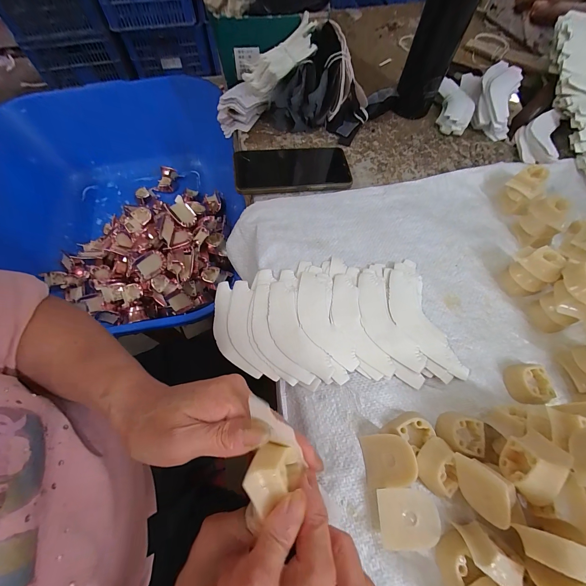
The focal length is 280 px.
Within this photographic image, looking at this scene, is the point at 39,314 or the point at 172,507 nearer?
the point at 39,314

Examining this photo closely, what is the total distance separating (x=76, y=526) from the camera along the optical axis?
0.673 feet

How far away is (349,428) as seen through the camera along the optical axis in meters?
0.26

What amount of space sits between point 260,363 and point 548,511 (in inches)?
9.51

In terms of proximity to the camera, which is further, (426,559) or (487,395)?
(487,395)

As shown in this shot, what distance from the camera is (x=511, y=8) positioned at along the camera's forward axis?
1.941 ft

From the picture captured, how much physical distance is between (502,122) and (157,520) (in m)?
0.70

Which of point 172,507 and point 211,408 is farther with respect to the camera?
point 172,507

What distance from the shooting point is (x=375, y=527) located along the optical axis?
23.1 centimetres

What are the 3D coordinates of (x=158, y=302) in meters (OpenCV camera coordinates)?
(-0.241, 0.018, 0.497)

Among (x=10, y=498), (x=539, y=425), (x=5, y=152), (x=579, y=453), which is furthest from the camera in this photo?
(x=5, y=152)

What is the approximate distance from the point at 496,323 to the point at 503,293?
0.04m

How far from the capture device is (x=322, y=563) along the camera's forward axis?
0.13 metres

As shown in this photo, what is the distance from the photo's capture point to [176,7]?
120.4cm

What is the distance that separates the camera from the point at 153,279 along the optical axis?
18.90 inches

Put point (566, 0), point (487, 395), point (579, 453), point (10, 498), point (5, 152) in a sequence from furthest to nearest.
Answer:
point (5, 152), point (566, 0), point (487, 395), point (579, 453), point (10, 498)

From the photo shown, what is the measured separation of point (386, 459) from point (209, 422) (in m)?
0.16

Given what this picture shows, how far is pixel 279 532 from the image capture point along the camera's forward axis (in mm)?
136

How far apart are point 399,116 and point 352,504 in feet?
1.83

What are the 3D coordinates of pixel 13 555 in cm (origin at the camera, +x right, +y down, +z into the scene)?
(-16.2, 15.2, 16.1)

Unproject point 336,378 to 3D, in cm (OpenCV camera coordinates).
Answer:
(4.3, 8.4, 27.4)

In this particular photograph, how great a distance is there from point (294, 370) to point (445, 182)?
344 mm

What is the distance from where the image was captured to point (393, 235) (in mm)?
361
